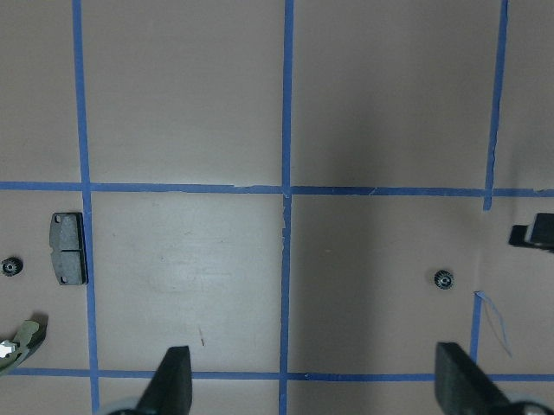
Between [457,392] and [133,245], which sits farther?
[133,245]

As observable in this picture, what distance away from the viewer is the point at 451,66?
0.46m

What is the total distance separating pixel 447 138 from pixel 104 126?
403 millimetres

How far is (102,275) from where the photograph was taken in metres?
0.49

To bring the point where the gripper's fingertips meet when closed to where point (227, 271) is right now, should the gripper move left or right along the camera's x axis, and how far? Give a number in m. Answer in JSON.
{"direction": "left", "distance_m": 0.076}

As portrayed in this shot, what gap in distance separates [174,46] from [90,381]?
429 millimetres

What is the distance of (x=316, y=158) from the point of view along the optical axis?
47.6 cm

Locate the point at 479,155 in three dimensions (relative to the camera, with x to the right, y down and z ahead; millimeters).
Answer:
(237, -64, 476)

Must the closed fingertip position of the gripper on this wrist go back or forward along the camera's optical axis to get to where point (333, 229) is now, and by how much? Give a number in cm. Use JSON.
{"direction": "forward", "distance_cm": 32.7}

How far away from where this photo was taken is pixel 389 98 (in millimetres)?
467

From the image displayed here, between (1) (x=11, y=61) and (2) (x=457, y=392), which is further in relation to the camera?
(1) (x=11, y=61)

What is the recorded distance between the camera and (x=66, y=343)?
505 millimetres

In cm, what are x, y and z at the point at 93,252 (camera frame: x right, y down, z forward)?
(-22.6, 5.2, 48.9)

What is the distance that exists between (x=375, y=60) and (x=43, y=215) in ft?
1.42

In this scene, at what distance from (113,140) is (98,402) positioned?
0.34 metres

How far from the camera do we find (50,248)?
489 millimetres

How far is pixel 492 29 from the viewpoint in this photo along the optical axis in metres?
0.46

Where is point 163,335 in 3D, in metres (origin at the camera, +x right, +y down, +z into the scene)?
(-0.146, 0.158, 0.504)

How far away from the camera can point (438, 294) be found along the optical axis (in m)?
0.50

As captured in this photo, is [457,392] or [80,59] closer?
[457,392]

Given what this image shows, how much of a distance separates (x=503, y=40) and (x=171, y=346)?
1.769ft

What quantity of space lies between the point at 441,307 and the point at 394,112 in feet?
0.81

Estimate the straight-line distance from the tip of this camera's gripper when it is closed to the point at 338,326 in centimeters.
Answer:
36.1

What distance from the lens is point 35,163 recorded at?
475mm

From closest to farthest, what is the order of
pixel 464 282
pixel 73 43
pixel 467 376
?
1. pixel 467 376
2. pixel 73 43
3. pixel 464 282

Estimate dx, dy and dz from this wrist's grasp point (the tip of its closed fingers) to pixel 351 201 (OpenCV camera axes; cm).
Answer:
(7.4, -6.6, 32.3)

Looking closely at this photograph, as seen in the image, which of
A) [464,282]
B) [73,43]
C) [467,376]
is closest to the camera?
[467,376]
